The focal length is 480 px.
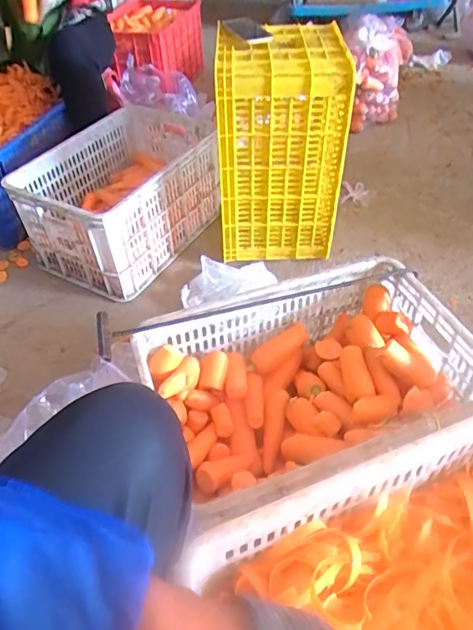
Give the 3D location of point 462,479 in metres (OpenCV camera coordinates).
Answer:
(0.320, 0.234, 0.677)

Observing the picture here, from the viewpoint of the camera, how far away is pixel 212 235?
1511 mm

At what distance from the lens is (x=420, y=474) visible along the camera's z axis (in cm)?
64.4

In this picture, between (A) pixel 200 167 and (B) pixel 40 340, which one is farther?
(A) pixel 200 167

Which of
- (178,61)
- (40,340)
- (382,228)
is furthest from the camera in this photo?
(178,61)

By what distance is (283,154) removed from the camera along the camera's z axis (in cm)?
112.3

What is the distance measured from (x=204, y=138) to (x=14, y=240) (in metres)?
0.68

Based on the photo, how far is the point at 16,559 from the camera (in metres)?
0.29

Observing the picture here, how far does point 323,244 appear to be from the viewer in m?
1.33

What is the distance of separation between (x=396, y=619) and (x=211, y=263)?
0.92 m

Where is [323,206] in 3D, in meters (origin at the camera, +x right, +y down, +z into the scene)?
(0.225, -0.281, 1.235)

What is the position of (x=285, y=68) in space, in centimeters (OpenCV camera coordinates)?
(10.6, -52.8, 102.2)

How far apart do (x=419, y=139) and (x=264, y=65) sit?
115.1 centimetres

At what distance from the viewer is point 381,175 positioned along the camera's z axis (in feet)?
5.52

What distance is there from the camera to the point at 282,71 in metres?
1.01

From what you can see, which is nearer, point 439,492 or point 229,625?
point 229,625

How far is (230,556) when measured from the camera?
0.57 meters

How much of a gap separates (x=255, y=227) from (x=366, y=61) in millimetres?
892

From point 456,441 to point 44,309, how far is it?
40.97 inches

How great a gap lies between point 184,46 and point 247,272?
130.5 centimetres

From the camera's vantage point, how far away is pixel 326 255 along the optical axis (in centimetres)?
136.7

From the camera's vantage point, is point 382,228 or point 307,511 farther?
point 382,228

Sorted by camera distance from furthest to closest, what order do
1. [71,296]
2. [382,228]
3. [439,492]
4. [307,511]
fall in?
1. [382,228]
2. [71,296]
3. [439,492]
4. [307,511]
